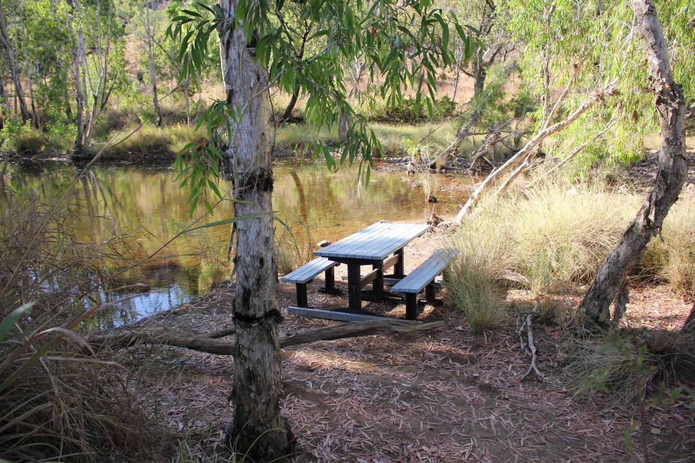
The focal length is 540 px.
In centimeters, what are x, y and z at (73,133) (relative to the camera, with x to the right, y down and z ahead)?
(-1166, -416, 2281)

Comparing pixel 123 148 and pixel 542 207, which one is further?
pixel 123 148

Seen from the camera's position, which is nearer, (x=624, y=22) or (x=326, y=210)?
(x=624, y=22)

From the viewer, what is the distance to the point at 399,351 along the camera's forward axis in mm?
4266

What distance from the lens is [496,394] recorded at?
11.6ft

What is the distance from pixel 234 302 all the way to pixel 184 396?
49.3 inches

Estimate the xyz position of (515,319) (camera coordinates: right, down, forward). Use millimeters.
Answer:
(1452, 757, 4621)

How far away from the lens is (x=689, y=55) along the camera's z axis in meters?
5.81

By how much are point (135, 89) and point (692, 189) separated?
25.5m

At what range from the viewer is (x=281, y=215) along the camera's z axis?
9930mm

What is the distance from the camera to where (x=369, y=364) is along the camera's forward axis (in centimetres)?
404

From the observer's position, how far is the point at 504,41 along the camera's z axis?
24.3 meters

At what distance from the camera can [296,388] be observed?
3643 mm

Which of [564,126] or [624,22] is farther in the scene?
[564,126]

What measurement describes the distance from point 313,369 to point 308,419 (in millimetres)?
727

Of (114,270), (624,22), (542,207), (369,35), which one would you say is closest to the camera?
(369,35)

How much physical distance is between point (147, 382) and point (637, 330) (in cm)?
347

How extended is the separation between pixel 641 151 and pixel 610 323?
4052 mm

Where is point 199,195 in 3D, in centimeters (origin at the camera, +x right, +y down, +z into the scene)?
(-67, -16, 242)

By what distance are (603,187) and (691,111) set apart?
6.28 ft

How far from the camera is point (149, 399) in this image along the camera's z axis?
3432 mm

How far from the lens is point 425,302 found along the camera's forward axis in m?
5.34

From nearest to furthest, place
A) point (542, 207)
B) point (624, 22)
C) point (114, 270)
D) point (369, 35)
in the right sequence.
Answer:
point (369, 35)
point (114, 270)
point (624, 22)
point (542, 207)
